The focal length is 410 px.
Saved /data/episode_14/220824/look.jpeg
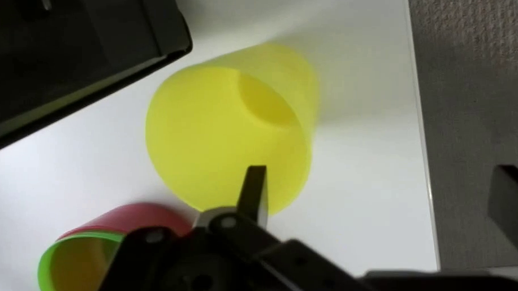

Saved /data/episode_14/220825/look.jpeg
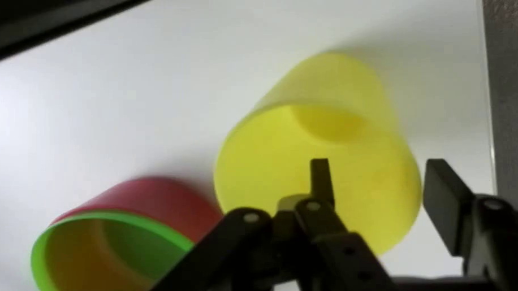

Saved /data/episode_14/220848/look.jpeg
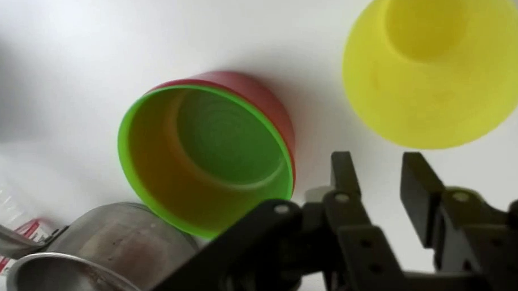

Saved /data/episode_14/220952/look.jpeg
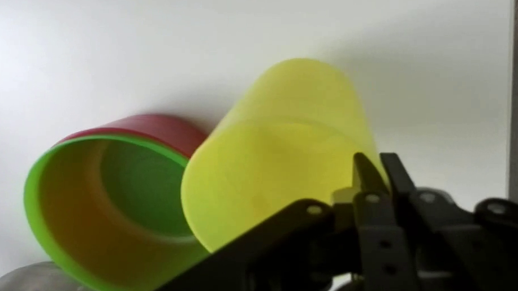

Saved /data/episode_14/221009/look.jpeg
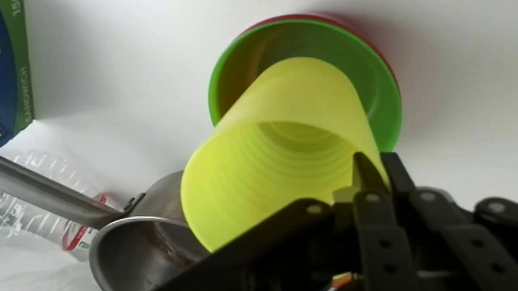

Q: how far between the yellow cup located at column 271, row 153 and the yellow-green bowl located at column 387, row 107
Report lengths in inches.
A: Around 3.3 in.
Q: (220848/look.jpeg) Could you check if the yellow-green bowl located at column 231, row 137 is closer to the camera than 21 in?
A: yes
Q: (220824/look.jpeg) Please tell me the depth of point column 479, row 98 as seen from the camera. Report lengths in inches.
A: 36.6 in from the camera.
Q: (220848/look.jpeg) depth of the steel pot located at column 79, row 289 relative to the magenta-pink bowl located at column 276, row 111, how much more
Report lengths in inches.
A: by 6.2 in
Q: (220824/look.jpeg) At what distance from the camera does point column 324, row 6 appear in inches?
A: About 8.8 in from the camera.
